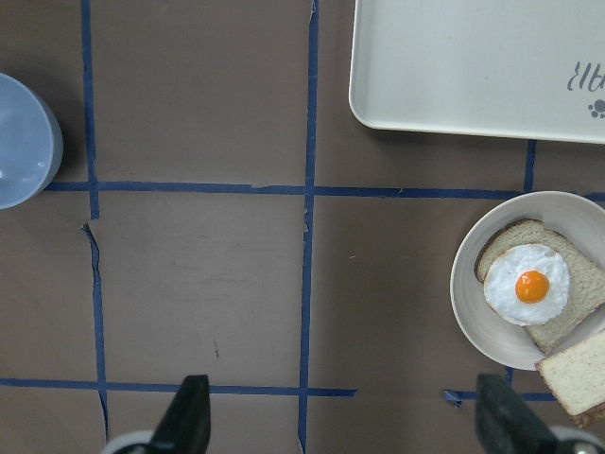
how far sideways is the egg-bearing slice from the tool tip
A) left 9 inches
B) right 9 inches

B) right 9 inches

Find the left/right offset of the bread @ (587, 292) relative to the tips of the gripper.
A) right 12 inches
B) left 12 inches

A) right 12 inches

lateral delta fingertips to the round off-white plate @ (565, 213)
A) right 11 inches
B) left 11 inches

A) right 11 inches

How far in front of the end effector tip, along its axis, is the bread @ (587, 292)?
A) 6 inches
B) 12 inches

B) 12 inches

